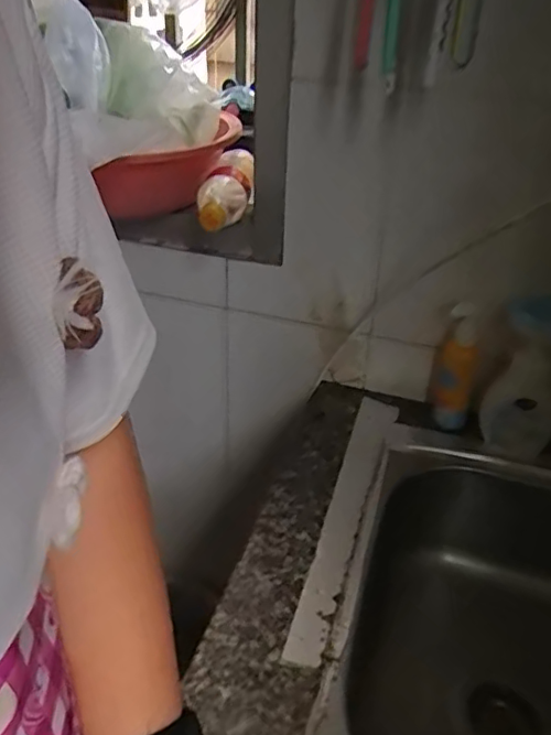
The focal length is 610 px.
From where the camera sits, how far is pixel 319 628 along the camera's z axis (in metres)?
0.540

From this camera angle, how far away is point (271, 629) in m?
0.537

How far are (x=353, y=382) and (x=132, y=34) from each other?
53.0 centimetres

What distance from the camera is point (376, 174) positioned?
0.714m

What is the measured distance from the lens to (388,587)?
74.0 centimetres

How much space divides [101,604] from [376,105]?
567mm

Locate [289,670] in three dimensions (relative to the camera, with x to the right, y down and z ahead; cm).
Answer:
(1.1, 24.5, 50.7)

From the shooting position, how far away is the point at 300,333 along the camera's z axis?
818mm

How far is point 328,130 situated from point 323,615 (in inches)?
20.45

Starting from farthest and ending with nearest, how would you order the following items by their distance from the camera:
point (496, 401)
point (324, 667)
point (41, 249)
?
point (496, 401), point (324, 667), point (41, 249)

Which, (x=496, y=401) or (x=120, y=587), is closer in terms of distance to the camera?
(x=120, y=587)

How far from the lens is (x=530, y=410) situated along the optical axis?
68.5 cm

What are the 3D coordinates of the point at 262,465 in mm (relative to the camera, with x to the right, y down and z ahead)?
(-20, 149, 940)

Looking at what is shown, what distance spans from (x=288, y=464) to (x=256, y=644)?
0.228 metres

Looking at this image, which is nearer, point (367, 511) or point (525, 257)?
point (367, 511)

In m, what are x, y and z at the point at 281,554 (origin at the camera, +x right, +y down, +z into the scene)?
(0.005, 0.181, 0.602)

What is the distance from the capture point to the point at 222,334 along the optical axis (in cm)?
86.8

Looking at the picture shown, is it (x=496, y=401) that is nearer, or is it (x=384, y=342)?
(x=496, y=401)

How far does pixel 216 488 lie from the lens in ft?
3.164

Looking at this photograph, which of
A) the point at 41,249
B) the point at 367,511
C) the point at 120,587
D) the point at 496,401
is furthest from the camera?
the point at 496,401

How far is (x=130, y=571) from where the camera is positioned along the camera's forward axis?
37.1 cm

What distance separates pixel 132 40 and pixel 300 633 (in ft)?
2.312

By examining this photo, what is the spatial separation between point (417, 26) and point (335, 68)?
0.393 feet
